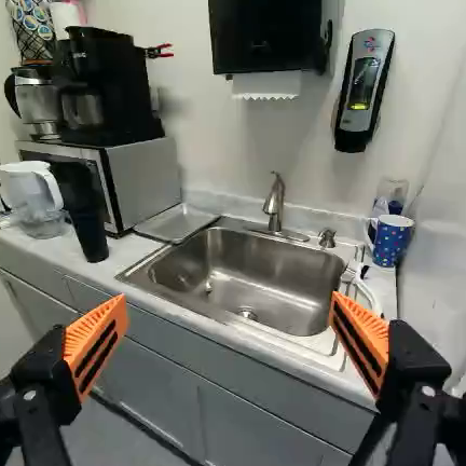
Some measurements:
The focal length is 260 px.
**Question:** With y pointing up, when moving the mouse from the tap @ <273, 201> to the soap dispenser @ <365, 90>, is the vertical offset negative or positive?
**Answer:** positive

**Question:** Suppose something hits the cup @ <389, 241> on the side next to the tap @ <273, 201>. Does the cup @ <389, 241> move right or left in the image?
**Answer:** right

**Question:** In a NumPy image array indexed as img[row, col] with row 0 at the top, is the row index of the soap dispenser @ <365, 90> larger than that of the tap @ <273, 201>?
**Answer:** no

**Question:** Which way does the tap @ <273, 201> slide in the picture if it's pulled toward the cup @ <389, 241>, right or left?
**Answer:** right

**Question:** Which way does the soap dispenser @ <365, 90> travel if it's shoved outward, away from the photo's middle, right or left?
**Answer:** right

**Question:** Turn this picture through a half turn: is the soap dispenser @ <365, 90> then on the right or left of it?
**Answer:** left

